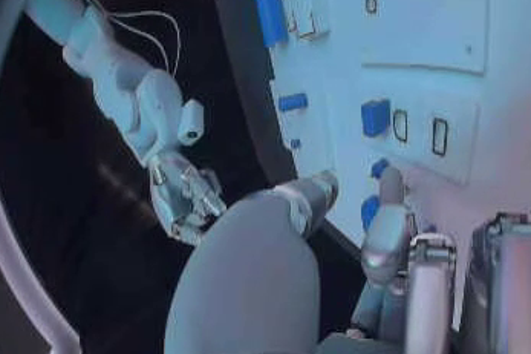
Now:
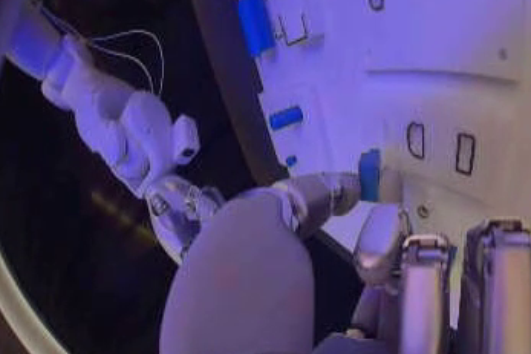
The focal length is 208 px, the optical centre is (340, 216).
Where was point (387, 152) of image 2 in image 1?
[377, 136]
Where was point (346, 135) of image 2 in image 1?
[344, 120]
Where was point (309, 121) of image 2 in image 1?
[313, 107]
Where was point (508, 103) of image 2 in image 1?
[475, 92]
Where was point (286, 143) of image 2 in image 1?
[292, 125]
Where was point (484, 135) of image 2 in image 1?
[455, 121]
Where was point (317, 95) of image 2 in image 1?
[321, 84]
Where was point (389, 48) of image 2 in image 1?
[380, 45]
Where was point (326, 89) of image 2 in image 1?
[329, 79]
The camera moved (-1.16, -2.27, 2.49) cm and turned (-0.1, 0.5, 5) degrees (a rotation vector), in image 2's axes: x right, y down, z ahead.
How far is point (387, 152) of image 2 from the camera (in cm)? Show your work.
In image 1: (377, 136)
Lens distortion: too large to triangulate
Estimated depth ≈ 17.5 cm
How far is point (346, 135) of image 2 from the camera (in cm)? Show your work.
In image 1: (344, 120)
Lens distortion: too large to triangulate
Estimated depth ≈ 20.4 cm
